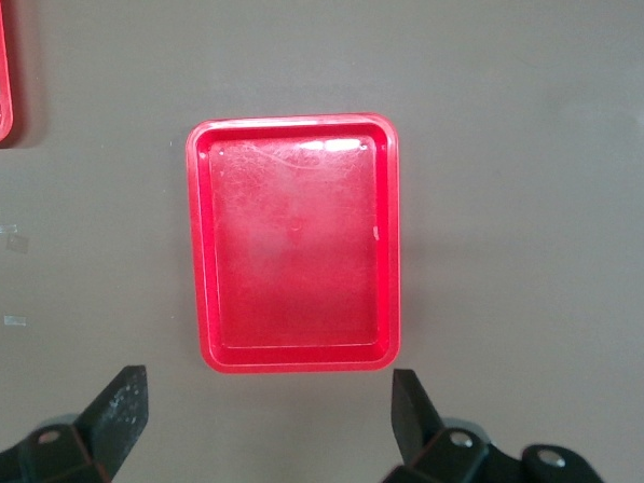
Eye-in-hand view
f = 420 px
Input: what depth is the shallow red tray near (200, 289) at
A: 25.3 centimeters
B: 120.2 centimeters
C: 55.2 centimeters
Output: C: 55.2 centimeters
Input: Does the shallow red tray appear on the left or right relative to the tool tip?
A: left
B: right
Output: A: left
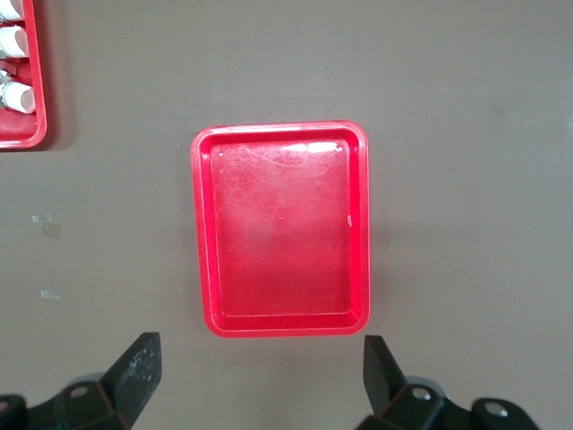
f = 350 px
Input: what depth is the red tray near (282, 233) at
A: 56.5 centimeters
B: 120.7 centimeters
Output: A: 56.5 centimeters
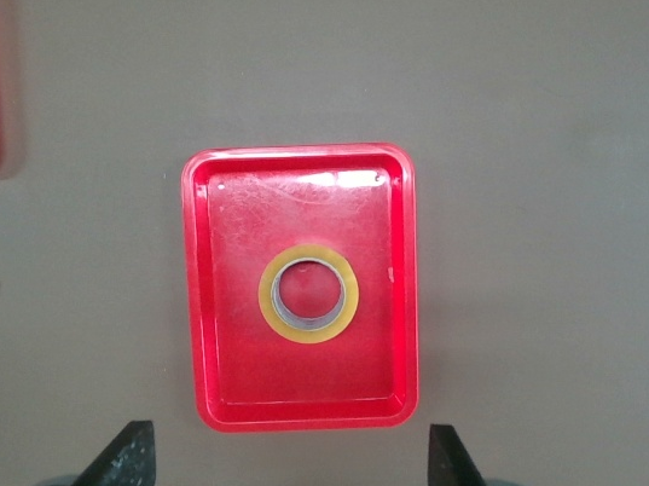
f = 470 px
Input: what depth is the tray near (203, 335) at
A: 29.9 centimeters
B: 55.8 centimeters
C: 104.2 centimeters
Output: B: 55.8 centimeters
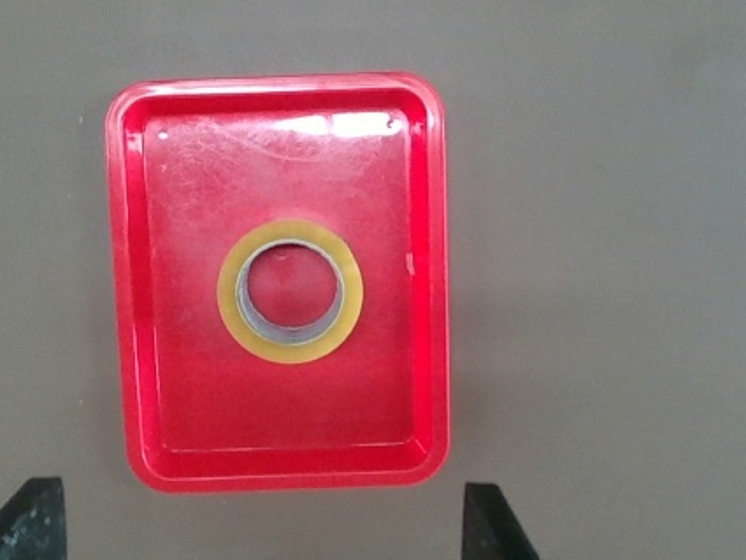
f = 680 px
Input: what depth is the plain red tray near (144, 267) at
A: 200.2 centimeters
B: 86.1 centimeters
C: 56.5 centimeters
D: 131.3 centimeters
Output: C: 56.5 centimeters
